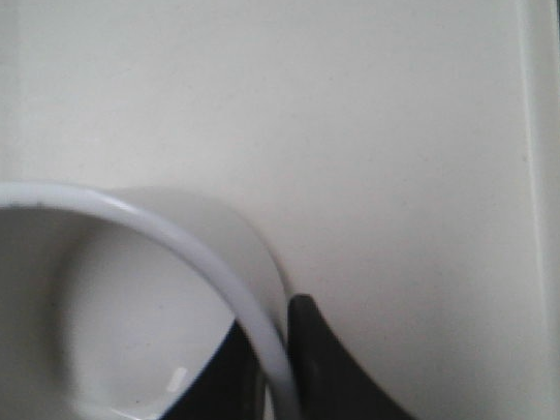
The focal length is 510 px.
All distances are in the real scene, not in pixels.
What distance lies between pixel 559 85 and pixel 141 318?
175 millimetres

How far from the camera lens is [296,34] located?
193mm

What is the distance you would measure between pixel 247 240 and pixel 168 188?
34 millimetres

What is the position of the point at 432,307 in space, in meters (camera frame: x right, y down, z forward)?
(0.057, 0.037, 0.194)

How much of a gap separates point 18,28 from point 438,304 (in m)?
0.184

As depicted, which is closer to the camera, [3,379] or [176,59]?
[3,379]

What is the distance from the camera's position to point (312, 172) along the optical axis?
191 millimetres

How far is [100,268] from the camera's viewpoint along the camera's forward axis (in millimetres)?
171

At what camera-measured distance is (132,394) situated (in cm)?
17.0

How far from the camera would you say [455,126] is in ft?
0.650

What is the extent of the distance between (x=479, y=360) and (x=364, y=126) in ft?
0.323

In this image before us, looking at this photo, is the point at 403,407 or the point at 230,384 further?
the point at 403,407

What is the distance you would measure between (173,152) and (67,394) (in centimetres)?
8.7

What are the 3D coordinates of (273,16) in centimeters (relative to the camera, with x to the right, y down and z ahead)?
(-0.3, -7.3, 19.2)

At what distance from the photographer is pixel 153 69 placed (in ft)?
0.610

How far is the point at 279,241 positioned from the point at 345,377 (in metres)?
0.109

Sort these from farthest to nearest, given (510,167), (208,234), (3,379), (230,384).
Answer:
1. (510,167)
2. (208,234)
3. (3,379)
4. (230,384)

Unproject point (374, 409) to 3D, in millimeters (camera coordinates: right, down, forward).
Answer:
(13, 28, 72)

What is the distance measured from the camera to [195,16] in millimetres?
189

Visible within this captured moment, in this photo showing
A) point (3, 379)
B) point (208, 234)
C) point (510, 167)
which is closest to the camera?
point (3, 379)

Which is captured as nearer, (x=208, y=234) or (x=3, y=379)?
(x=3, y=379)

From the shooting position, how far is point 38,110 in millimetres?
181

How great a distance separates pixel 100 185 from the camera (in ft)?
0.601
